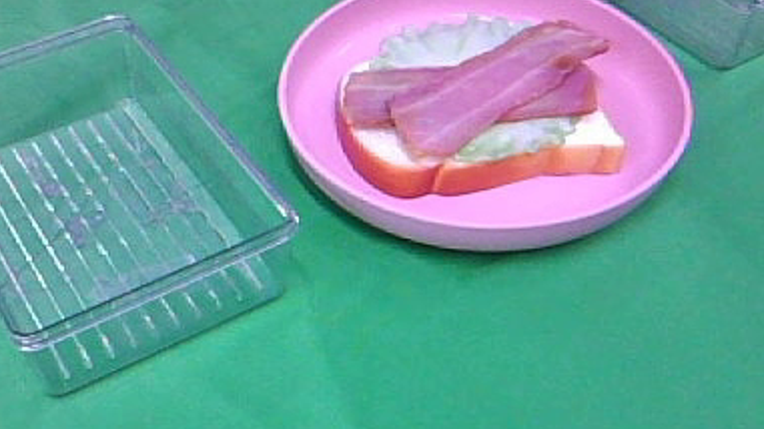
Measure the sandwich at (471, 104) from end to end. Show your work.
Actual size ~ 13.5 cm
Opposite edges: (337, 124), (597, 86)
Apparent size = sqrt((597 - 337)**2 + (124 - 86)**2) = 263 px
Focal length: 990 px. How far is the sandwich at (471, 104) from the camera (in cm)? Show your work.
Depth = focal length * actual size / apparent size = 990 * 13.5 / 263 = 50.8 cm
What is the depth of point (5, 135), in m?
0.543
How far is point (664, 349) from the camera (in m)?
0.442
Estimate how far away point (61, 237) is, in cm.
49.7
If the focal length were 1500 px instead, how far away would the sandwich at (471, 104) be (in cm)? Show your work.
Depth = focal length * actual size / apparent size = 1500 * 13.5 / 263 = 77.0 cm
